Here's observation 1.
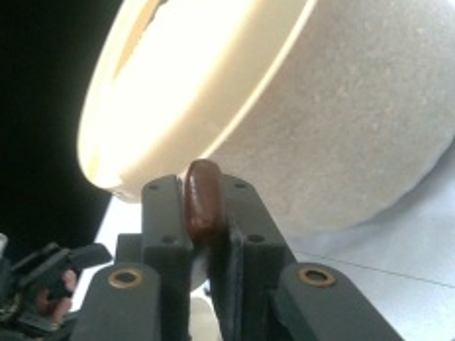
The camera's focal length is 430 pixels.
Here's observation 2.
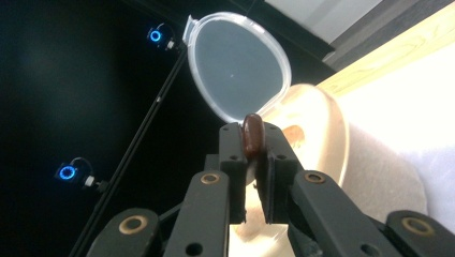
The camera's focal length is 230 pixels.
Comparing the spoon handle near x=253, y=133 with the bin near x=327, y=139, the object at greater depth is the bin.
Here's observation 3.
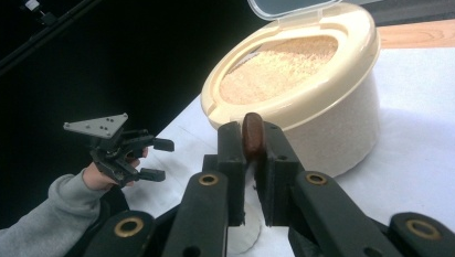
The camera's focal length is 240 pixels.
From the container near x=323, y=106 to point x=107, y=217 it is forty-nine centimetres.
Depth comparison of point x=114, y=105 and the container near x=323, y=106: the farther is point x=114, y=105.
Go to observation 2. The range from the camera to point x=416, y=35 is thirty-six centimetres.
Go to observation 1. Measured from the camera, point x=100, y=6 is one hundred twenty-four centimetres away.
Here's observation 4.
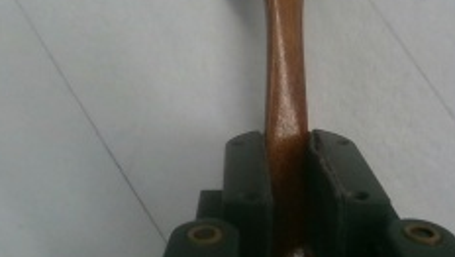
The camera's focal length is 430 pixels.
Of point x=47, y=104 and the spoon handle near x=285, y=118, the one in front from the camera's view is the spoon handle near x=285, y=118.
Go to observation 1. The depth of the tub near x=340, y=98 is eighteen centimetres.
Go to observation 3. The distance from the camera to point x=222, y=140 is nine centimetres.
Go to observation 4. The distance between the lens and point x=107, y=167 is thirteen centimetres.
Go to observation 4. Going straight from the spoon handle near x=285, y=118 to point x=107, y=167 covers six centimetres.
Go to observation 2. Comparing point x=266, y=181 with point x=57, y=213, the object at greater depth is point x=57, y=213.
